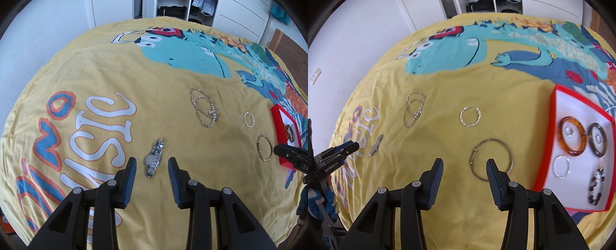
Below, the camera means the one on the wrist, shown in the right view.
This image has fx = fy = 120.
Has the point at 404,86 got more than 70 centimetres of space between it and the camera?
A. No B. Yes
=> A.
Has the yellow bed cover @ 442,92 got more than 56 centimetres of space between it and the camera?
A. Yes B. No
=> B.
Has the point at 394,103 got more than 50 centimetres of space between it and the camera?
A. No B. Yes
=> A.
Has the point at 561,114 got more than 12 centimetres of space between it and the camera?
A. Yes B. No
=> A.
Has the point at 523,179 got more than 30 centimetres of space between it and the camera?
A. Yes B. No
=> B.
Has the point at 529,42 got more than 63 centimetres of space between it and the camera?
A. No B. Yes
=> A.
